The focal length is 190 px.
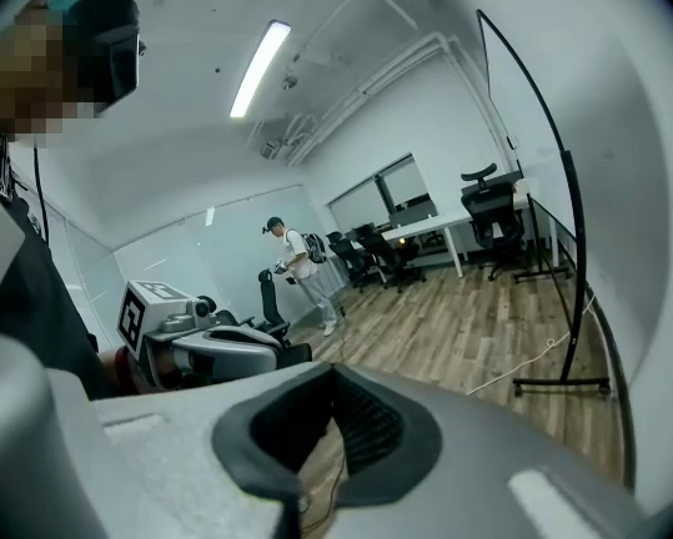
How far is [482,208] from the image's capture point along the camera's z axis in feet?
4.974

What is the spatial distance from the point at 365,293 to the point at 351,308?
440mm

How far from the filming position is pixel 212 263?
2.482m

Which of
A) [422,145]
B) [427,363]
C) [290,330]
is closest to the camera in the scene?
[427,363]

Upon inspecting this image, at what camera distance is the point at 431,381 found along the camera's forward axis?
43.91 inches

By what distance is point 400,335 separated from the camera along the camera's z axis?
1.777 metres

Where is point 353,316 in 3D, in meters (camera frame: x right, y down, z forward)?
(0.249, 0.665, 2.617)

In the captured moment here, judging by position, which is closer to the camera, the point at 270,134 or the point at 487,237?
the point at 487,237

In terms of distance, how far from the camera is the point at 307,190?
3626 millimetres

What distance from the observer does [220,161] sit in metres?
2.558

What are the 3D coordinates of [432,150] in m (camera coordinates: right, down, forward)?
(1.272, -1.568, 2.082)

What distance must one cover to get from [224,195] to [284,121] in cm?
154.0

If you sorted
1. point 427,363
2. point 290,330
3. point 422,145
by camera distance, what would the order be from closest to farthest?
point 427,363 → point 422,145 → point 290,330

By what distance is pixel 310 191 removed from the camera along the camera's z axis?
3661mm

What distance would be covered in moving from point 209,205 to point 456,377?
3558 mm

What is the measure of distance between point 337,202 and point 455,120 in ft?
7.866

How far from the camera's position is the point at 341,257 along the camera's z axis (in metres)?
3.313

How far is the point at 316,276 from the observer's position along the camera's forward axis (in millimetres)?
2375

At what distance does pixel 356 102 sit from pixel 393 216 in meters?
1.804

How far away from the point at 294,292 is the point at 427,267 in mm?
2296

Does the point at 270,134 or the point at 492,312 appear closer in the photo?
the point at 492,312

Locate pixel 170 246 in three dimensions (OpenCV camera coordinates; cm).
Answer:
(-234.4, -32.5, 212.6)
